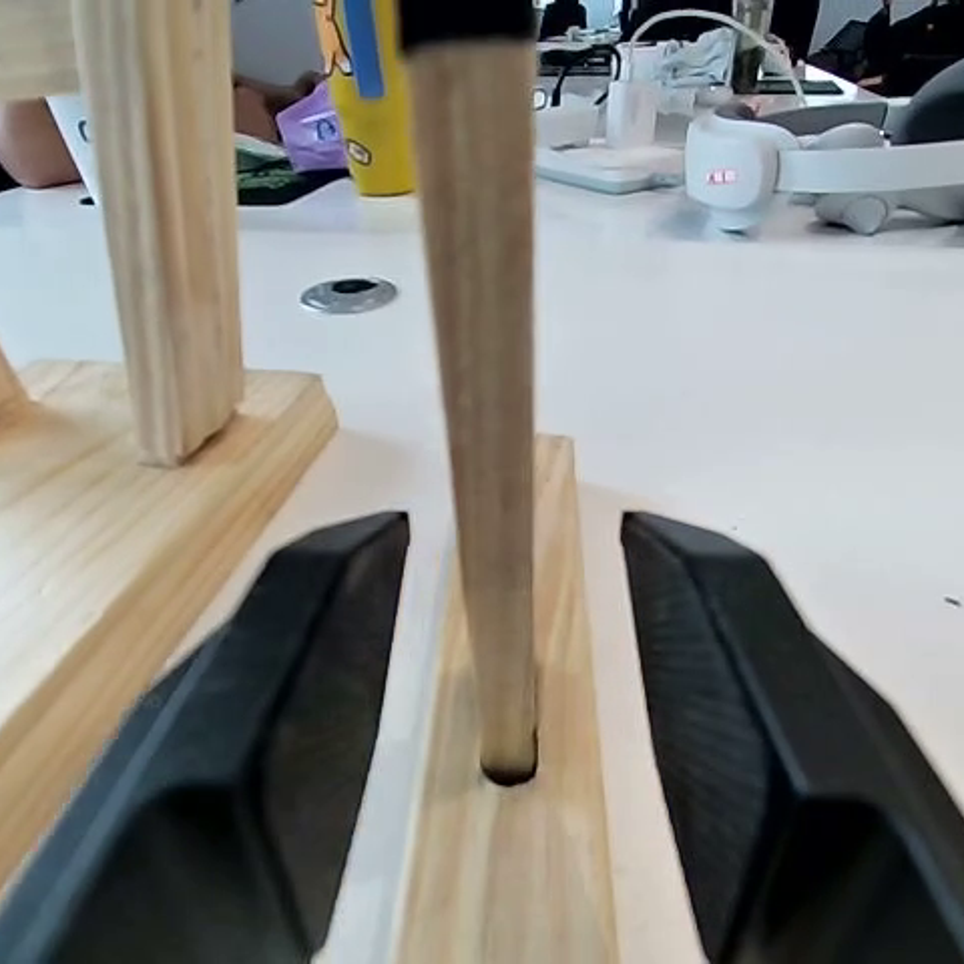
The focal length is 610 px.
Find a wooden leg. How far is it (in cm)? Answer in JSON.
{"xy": [151, 55], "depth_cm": 13.1}
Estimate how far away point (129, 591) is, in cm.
14.7
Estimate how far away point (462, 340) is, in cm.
6.1
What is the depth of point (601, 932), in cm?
9.4
